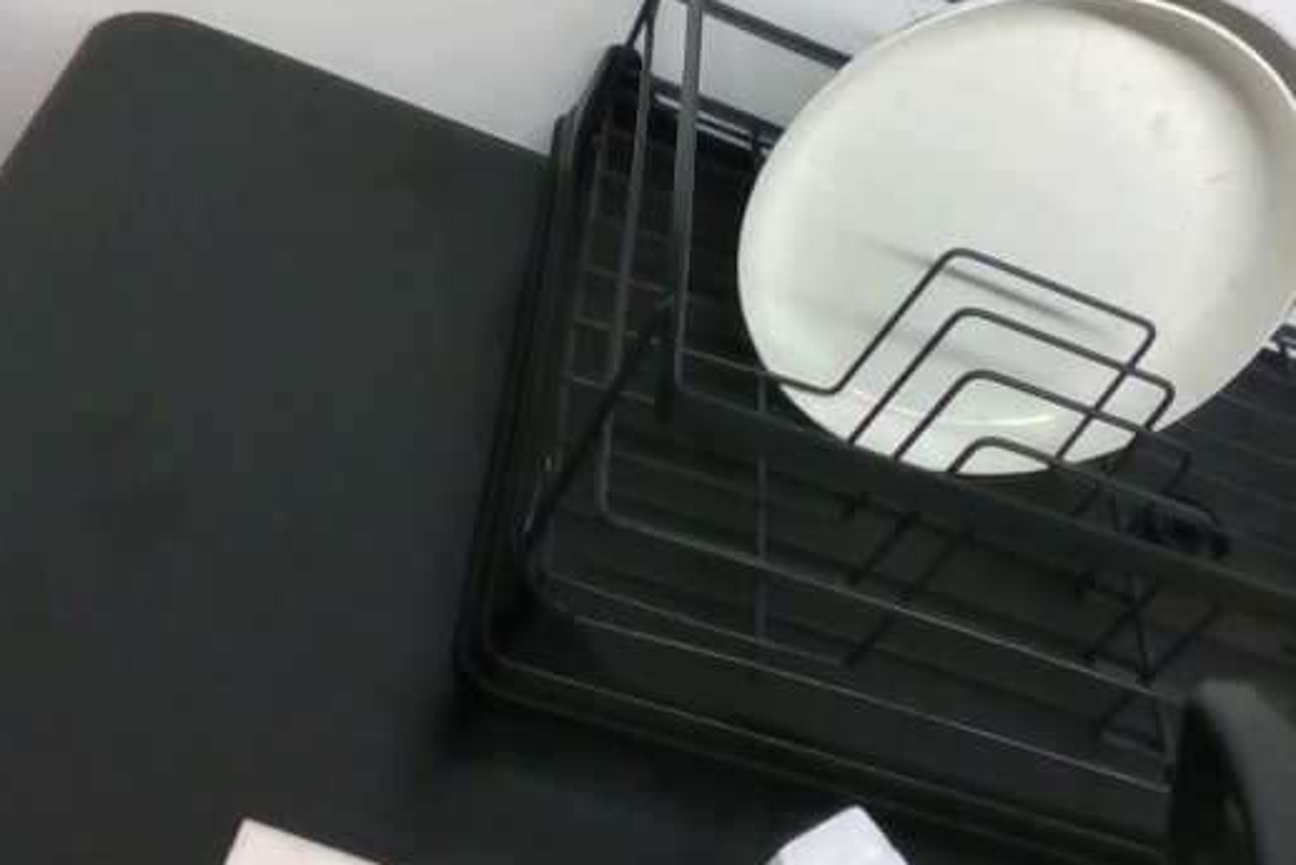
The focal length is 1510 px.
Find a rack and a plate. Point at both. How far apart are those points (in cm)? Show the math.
Rack: pixel (933, 668), depth ≈ 52.1 cm
Plate: pixel (1051, 191), depth ≈ 53.2 cm
Difference in the image plane ≈ 17.1 cm
Depth difference = 53.2 − 52.1 = 1.1 cm
Straight-line distance = √(difference in the image plane² + depth difference²) = √(17.1² + 1.1²) = 17.1 cm
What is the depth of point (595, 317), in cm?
57.2
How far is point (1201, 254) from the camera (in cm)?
54.2
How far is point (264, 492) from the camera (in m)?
0.486
